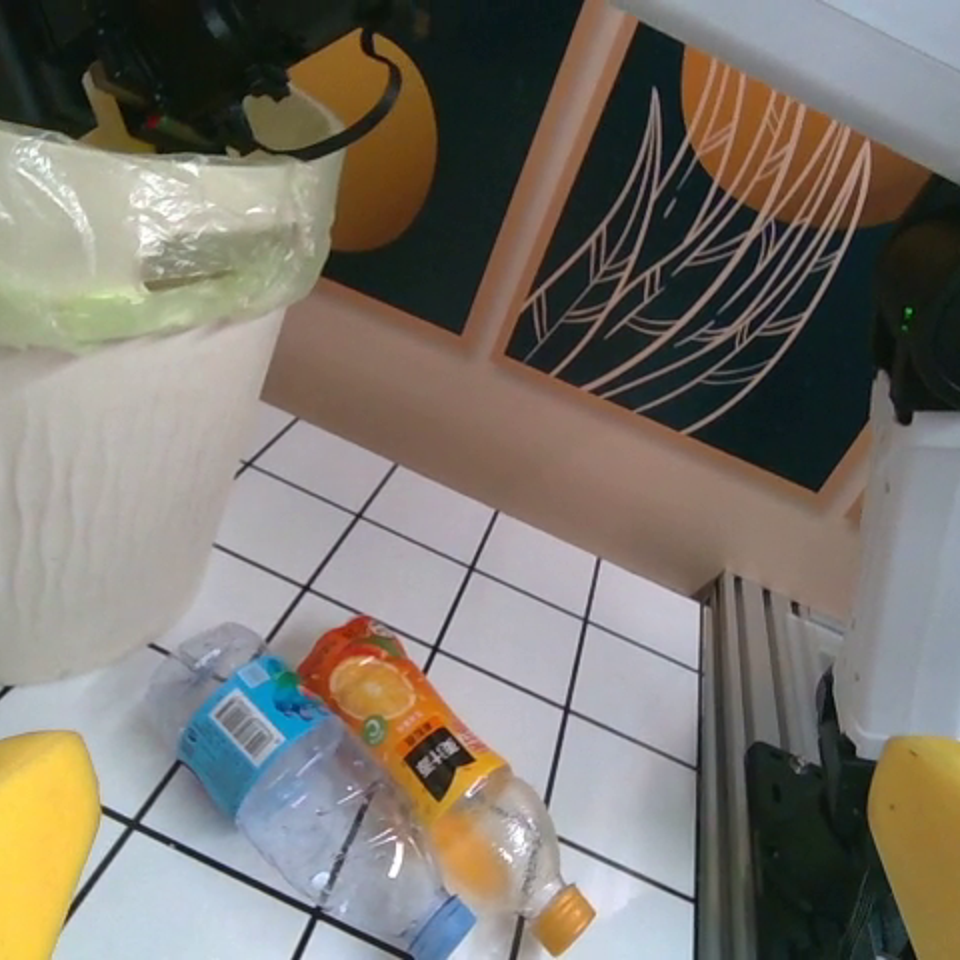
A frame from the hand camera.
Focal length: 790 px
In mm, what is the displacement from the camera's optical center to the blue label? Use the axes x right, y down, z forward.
[-102, 110, 383]

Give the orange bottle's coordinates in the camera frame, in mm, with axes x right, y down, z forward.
[8, 171, 401]

